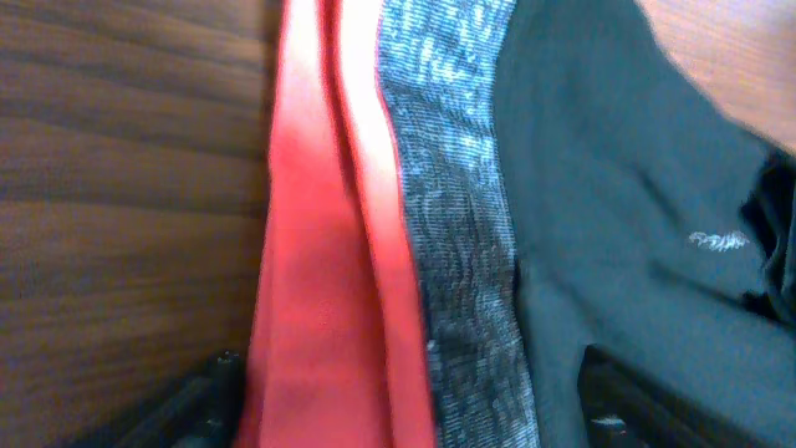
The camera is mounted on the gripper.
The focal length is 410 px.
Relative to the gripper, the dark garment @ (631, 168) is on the right.
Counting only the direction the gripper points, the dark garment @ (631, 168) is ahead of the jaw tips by 9.3 centimetres.
